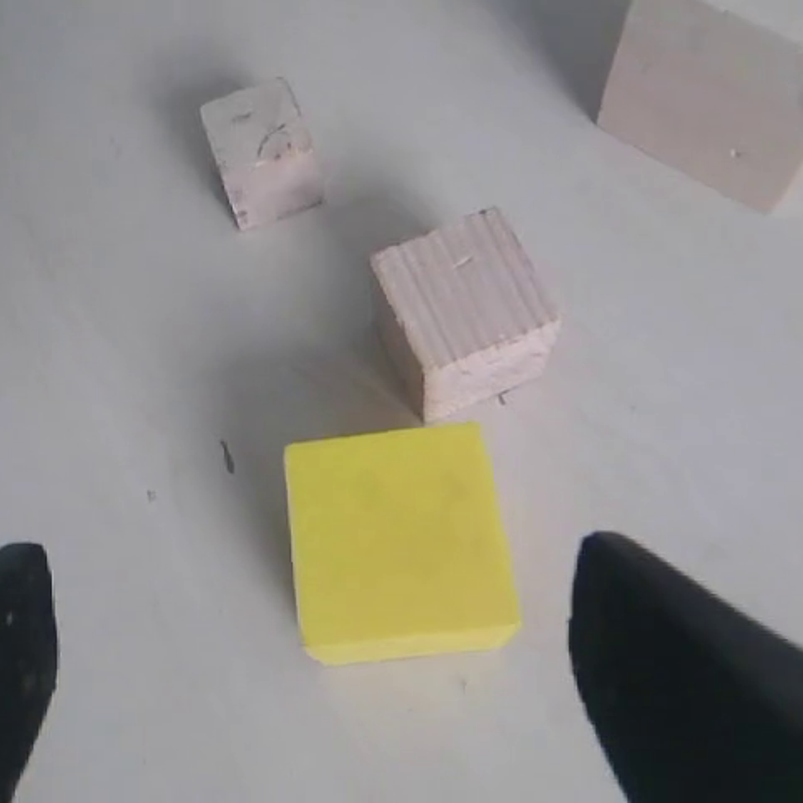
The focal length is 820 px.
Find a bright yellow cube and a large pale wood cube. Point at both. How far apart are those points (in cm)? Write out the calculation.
Bright yellow cube: at (400, 556), depth ≈ 23.3 cm
Large pale wood cube: at (467, 317), depth ≈ 27.7 cm
Difference in the image plane ≈ 7.6 cm
Depth difference = 27.7 - 23.3 = 4.4 cm
Straight-line distance = sqrt(difference in the image plane^2 + depth difference^2) = sqrt(7.6^2 + 4.4^2) = 8.8 cm
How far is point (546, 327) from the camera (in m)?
0.273
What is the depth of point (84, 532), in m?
0.316
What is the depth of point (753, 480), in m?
0.290
